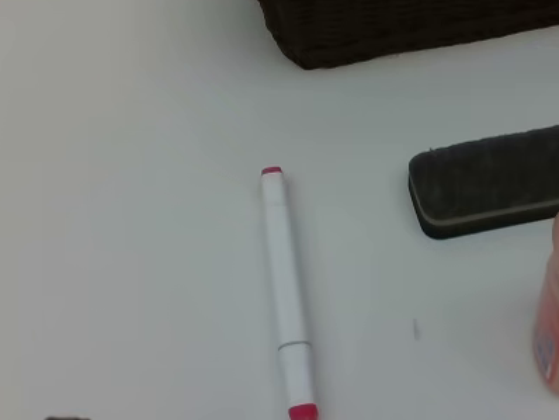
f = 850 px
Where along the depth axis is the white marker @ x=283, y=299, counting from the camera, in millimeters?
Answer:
About 416 mm
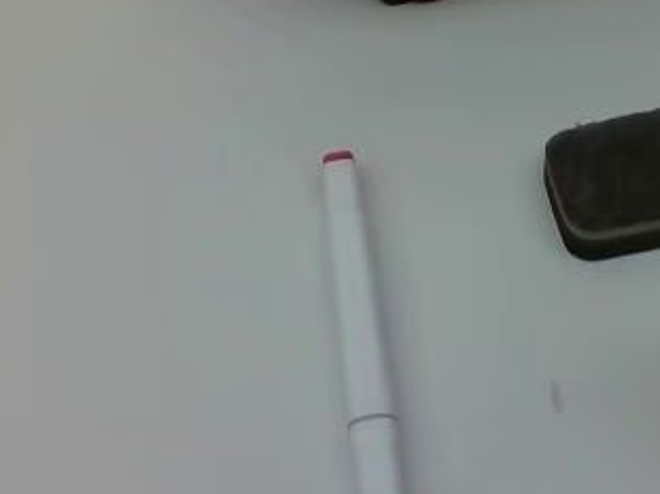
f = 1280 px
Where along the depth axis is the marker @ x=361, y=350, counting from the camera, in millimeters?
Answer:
About 413 mm
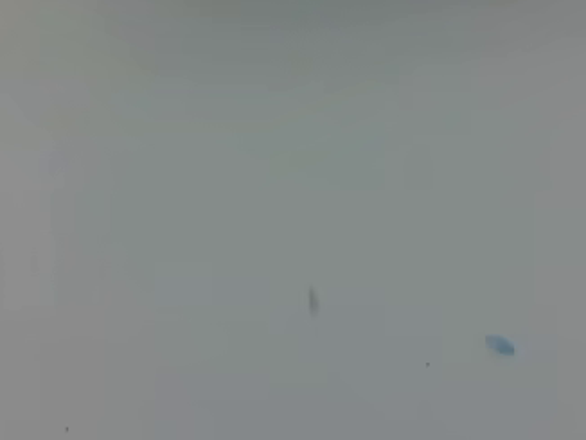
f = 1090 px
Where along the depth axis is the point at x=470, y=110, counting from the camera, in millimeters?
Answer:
About 472 mm
